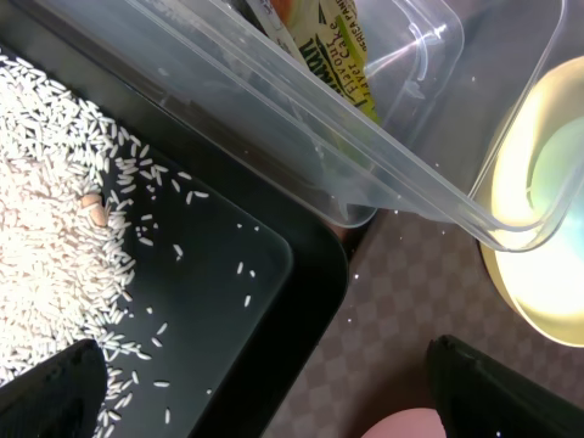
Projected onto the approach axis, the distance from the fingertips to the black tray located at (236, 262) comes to 0.099 m.
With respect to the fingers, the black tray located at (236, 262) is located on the left.
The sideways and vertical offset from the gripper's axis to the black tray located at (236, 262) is 0.013 m to the left and 0.035 m down.
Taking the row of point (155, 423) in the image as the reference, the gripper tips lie above it.
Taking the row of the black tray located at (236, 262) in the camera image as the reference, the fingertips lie below it.
